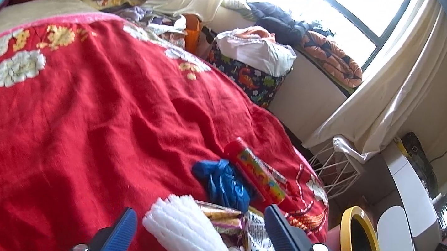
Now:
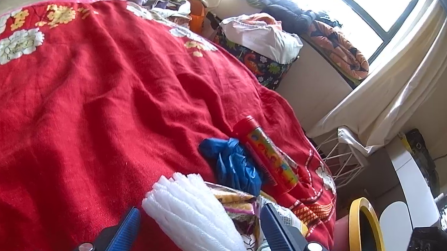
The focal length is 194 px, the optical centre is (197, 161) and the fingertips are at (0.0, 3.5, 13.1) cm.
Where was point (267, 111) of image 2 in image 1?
[257, 130]
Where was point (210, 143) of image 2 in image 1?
[202, 165]
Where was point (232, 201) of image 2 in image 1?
[221, 217]
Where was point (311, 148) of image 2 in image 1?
[302, 162]
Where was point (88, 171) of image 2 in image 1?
[96, 194]
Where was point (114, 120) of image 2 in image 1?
[116, 147]
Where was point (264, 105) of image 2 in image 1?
[255, 123]
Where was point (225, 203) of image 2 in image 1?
[215, 219]
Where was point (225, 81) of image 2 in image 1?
[218, 102]
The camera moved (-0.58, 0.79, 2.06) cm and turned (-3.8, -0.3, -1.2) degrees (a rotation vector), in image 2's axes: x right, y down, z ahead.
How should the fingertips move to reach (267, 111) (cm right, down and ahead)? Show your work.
Same point in image 1: (257, 130)
Lens distortion: small
Without the rotation = (257, 130) rotated by (3.8, 0.3, 1.2) degrees = (260, 118)
Disparity in x = 260 − 267 = -7 px, too small to triangulate
Depth ≈ 28.5 cm
Right of the camera ≈ 10.9 cm
Down from the camera ≈ -7.8 cm
From the fingertips = (right, down, depth) − fingertips = (10.9, -7.8, 28.5) − (0.0, 3.5, 13.1) = (10.9, -11.3, 15.4) cm
Would closing now pinch that exact spot? no
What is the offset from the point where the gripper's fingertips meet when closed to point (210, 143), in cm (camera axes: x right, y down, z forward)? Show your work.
Same point in image 1: (202, 165)
Lens distortion: small
Without the rotation = (202, 165) rotated by (3.8, 0.3, 1.2) degrees = (203, 152)
Disparity in y = 152 − 143 = 9 px, too small to triangulate
Depth ≈ 17.7 cm
Right of the camera = (x − centre x) × depth ÷ focal length = (210 − 197) × 17.7 ÷ 194 = 1.2 cm
Down from the camera = (y − centre y) × depth ÷ focal length = (143 − 161) × 17.7 ÷ 194 = -1.6 cm
From the fingertips = (right, down, depth) − fingertips = (1.2, -1.6, 17.7) − (0.0, 3.5, 13.1) = (1.2, -5.1, 4.6) cm
Would closing now pinch that exact spot? no
